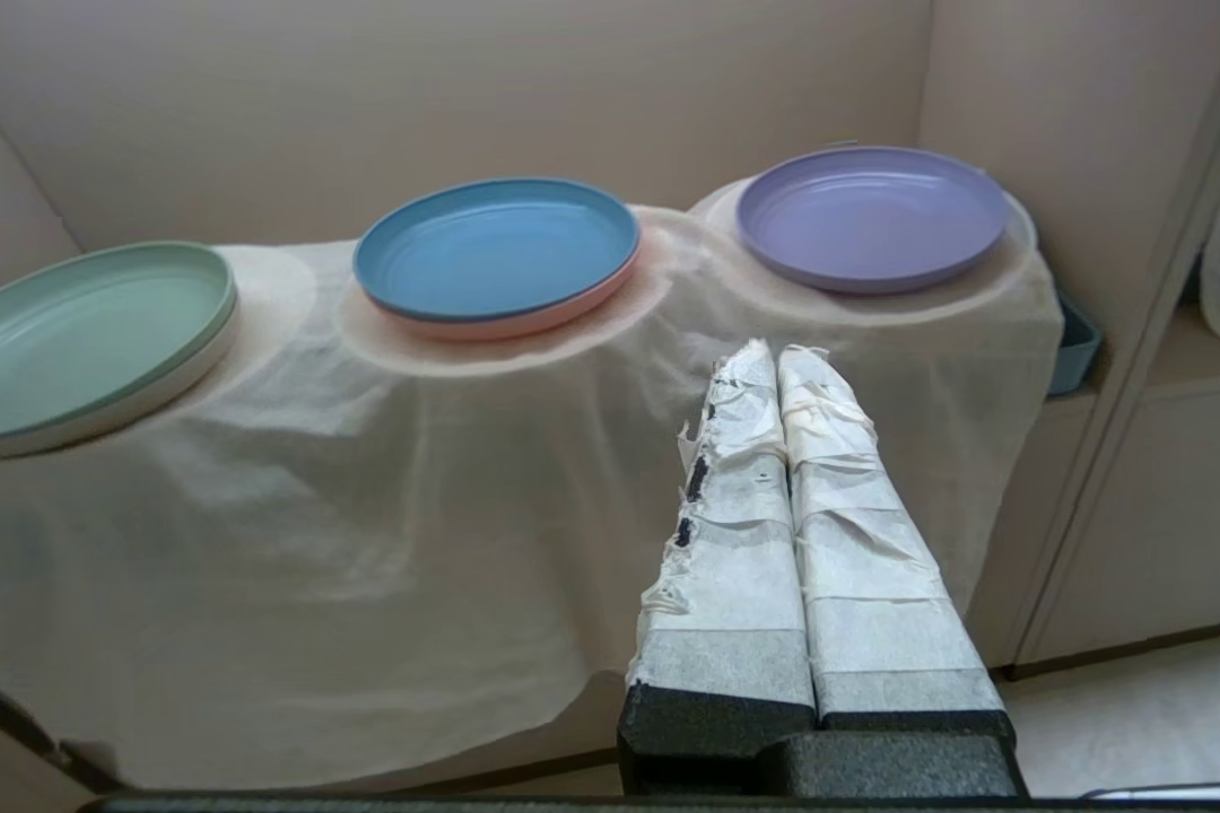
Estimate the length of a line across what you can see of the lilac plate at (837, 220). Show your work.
Physical span ≈ 19.2 cm
Edge pixels: (738, 220), (1007, 220)
Span in pixels = 1007 - 738 = 269 px
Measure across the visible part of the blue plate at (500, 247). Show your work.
Physical span ≈ 19.3 cm
Edge pixels: (358, 278), (633, 219)
Span in pixels = √((633 - 358)² + (278 - 219)²) = 281 px
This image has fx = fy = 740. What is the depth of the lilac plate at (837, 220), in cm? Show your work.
Depth = focal length · physical span / span in pixels = 740 · 19.2 / 269 = 52.8 cm
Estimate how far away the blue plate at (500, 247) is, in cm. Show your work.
Depth = focal length · physical span / span in pixels = 740 · 19.3 / 281 = 50.8 cm
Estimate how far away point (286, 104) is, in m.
0.62
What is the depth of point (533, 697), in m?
0.48
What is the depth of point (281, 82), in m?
0.61
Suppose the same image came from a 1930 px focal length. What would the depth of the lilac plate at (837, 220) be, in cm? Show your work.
Depth = focal length · physical span / span in pixels = 1930 · 19.2 / 269 = 137.8 cm
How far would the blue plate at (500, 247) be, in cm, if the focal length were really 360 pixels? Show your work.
Depth = focal length · physical span / span in pixels = 360 · 19.3 / 281 = 24.7 cm
